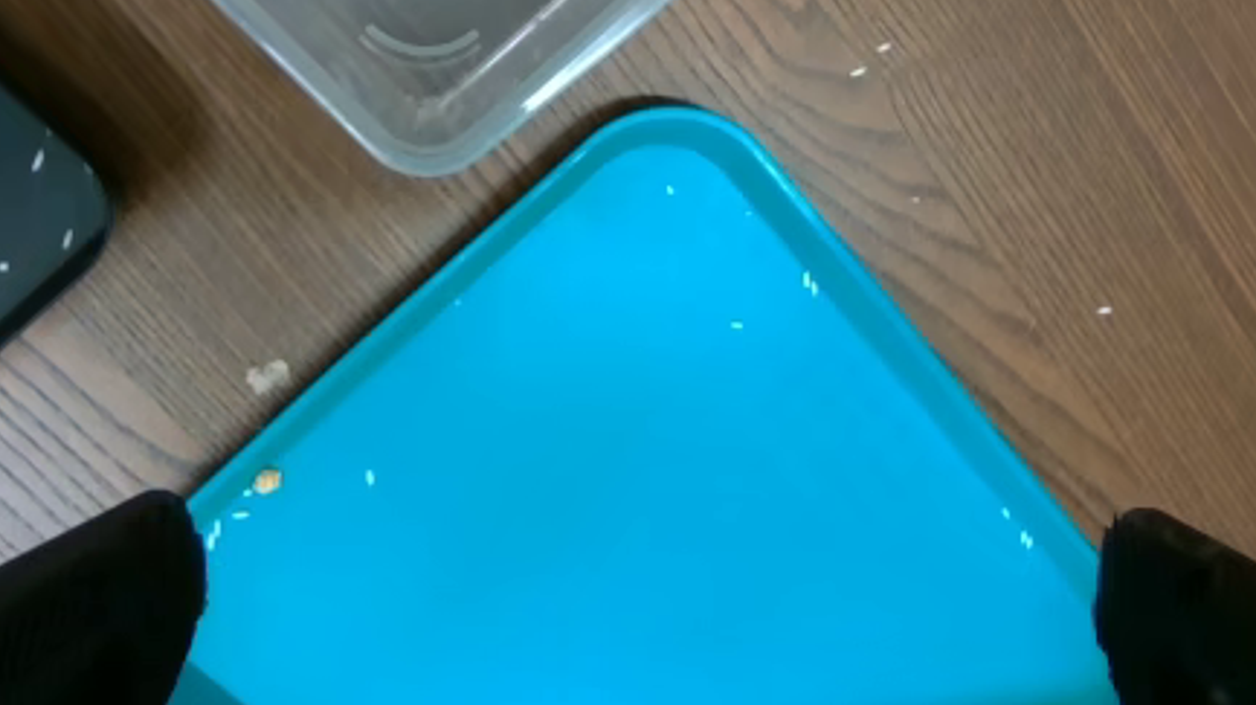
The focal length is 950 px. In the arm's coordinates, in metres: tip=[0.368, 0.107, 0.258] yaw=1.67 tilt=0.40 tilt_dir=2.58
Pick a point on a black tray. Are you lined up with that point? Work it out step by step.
Black tray: at (33, 219)
Spot straight below the gripper: (471, 208)
Offset right in the image ~ -0.140 m
Offset up in the image ~ 0.002 m
Image right, in the arm's axes = (cos(yaw), sin(yaw)) = (cos(1.67), sin(1.67)) = (-0.099, 0.995)
Image up, in the arm's axes = (-sin(yaw), cos(yaw)) = (-0.995, -0.099)
Move = offset right * image right + offset up * image up = -0.140 * (-0.099, 0.995) + 0.002 * (-0.995, -0.099) = (0.012, -0.139) m
New position = tip + move = (0.368, 0.107) + (0.012, -0.139) = (0.380, -0.032) m
Distance to move = sqrt(0.012**2 + (-0.139)**2) = 0.140 m
Lined up (within 0.02 m)? 0.140 >= 0.02, so no
